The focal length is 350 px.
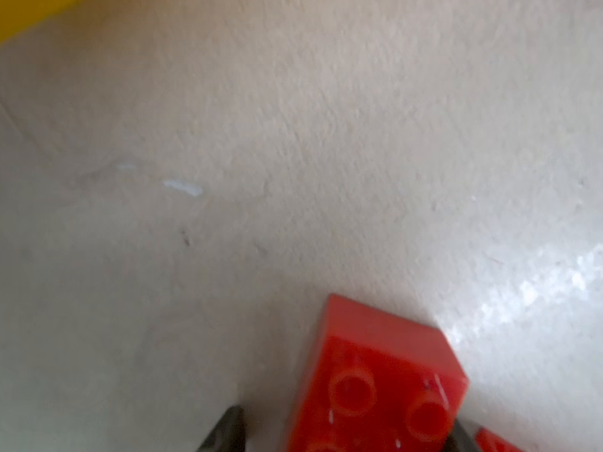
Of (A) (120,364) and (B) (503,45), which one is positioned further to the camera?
(A) (120,364)

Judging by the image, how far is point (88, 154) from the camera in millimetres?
89

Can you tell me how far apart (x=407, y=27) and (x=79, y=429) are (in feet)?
0.43

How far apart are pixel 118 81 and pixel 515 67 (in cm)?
9.0

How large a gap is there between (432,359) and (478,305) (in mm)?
23

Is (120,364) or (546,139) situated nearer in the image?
(546,139)

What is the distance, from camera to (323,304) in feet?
0.30

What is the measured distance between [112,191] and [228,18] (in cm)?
4.7

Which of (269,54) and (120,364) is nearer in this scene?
(269,54)

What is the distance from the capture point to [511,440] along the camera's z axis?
9.4 centimetres

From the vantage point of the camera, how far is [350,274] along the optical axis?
0.09 metres

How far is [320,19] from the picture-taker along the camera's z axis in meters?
0.08

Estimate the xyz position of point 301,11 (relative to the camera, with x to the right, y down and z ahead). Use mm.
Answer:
(0, -45, 77)

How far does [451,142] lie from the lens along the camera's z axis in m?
0.08

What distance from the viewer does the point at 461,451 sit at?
7.3 centimetres

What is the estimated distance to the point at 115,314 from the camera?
9.7 cm

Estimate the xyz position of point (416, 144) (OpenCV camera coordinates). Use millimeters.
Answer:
(27, -18, 80)

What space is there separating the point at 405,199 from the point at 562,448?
0.08 metres

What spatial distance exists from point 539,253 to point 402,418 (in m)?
0.05

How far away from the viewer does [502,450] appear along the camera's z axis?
0.302ft

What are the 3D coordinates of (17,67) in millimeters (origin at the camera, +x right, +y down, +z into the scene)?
(-64, -34, 86)
